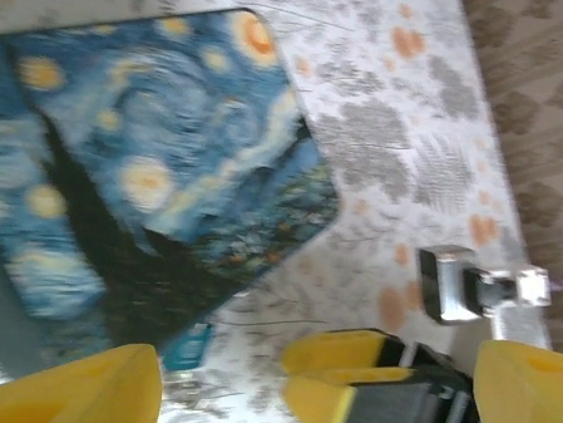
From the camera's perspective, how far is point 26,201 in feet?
0.548

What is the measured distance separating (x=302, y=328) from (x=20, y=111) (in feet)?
0.767

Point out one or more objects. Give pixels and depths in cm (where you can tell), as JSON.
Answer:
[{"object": "padlock", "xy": [188, 345]}, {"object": "box lid", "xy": [131, 172], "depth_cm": 19.5}]

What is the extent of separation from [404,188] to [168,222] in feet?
1.065

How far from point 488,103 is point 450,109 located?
6.92 inches

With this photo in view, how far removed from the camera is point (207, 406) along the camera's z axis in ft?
0.927

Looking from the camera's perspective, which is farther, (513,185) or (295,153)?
(513,185)

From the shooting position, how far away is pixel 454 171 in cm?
56.5

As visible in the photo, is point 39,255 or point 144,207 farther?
point 144,207

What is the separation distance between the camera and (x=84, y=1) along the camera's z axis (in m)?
0.280

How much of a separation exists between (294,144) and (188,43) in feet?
0.247

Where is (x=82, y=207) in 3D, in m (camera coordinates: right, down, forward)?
(-0.071, -0.002, 0.179)

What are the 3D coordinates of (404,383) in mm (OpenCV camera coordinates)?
(58, 81, 230)

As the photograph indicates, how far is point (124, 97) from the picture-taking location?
0.653 ft

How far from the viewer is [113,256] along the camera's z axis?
0.603 ft

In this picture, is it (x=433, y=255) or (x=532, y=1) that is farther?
(x=532, y=1)

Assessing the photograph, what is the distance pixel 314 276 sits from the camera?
36.4 centimetres

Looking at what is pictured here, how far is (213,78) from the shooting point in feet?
0.766
